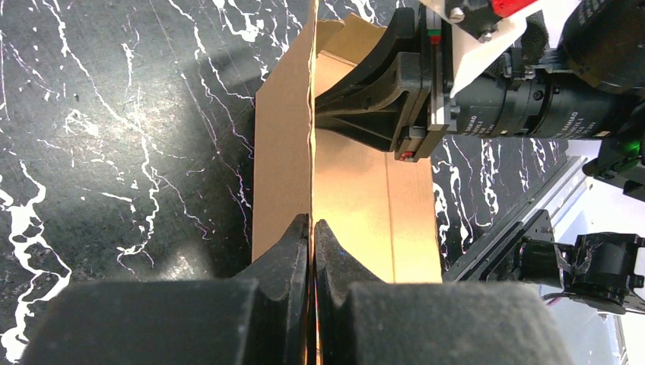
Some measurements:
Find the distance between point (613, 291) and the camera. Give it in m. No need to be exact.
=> 0.37 m
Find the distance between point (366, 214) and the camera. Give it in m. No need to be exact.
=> 0.30 m
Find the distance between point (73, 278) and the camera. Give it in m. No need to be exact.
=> 0.20 m
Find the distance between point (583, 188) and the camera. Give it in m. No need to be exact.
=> 0.63 m
